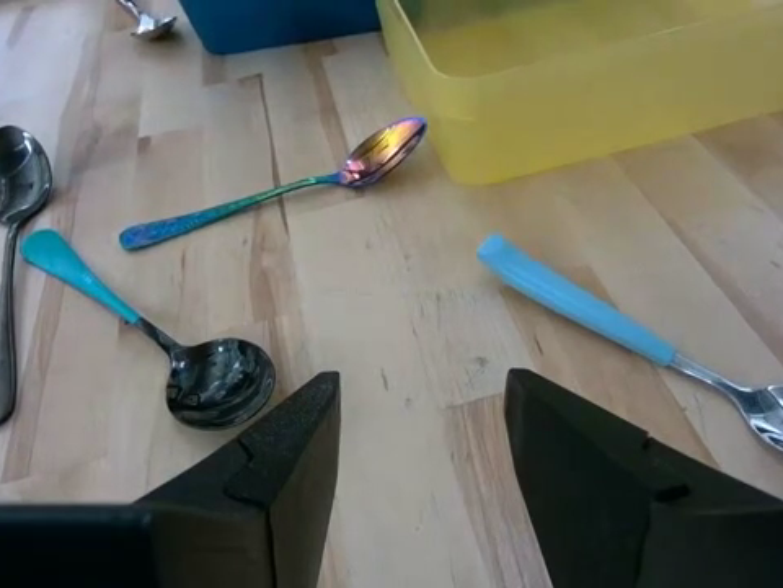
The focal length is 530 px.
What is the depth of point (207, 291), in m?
0.257
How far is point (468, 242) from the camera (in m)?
0.255
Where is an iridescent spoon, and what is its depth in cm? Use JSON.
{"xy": [384, 149], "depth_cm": 28.0}
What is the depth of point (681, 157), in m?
0.273
